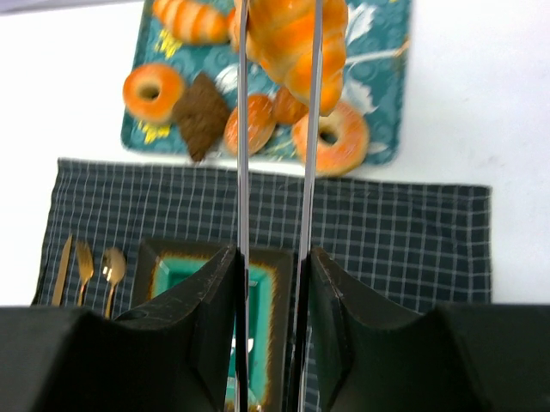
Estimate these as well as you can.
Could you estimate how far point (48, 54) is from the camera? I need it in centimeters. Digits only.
56.1

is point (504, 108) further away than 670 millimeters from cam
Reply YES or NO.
NO

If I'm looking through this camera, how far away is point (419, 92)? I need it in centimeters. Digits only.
39.7

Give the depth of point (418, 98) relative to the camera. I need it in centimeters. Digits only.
39.7

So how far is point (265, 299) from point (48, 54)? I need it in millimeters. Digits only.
542

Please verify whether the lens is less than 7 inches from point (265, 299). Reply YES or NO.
NO

